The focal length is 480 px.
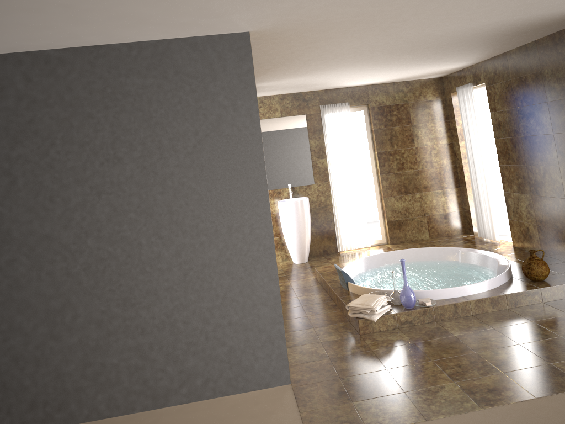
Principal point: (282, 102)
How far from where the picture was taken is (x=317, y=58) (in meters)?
4.93

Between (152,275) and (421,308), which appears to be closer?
(152,275)

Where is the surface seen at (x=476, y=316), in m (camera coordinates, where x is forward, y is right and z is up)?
(4.08, 1.66, -1.83)

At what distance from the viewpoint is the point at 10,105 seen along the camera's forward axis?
3.30 meters

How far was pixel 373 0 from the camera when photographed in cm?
316

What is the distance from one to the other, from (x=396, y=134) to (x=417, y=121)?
41 cm

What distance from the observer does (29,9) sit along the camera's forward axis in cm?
257

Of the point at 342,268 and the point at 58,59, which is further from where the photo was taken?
the point at 342,268

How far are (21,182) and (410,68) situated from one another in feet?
15.9

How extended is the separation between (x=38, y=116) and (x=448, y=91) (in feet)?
20.1

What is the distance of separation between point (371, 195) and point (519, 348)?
6.60 metres

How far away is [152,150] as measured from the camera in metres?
3.37

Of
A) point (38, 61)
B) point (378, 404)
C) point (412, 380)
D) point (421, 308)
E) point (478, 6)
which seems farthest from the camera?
point (421, 308)

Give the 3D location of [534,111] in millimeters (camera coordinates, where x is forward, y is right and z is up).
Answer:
(5565, 2946, -105)

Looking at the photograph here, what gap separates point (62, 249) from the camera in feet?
10.6

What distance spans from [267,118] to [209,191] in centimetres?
399

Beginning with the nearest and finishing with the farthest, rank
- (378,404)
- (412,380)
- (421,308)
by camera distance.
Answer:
(378,404) < (412,380) < (421,308)

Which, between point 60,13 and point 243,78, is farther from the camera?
point 243,78

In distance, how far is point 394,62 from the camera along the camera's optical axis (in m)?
5.77

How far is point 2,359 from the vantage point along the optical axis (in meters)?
3.09

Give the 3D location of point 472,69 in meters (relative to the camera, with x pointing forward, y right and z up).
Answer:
(6.82, 2.72, 0.46)

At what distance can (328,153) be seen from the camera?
289 inches

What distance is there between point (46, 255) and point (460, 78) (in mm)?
5994
